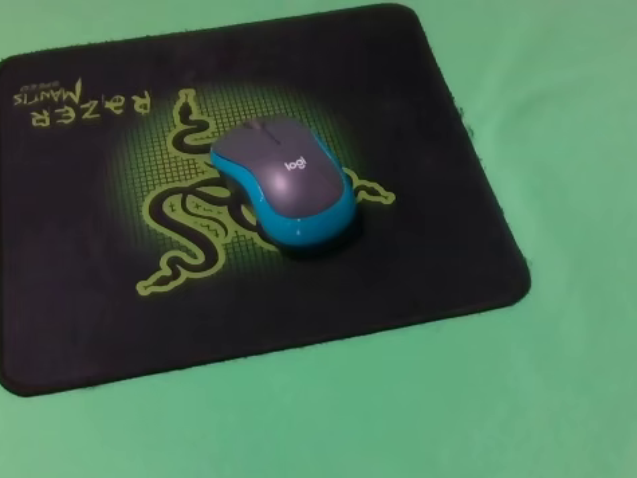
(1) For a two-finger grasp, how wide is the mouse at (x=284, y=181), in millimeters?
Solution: 52 millimeters
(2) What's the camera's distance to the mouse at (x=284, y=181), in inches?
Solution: 16.4 inches
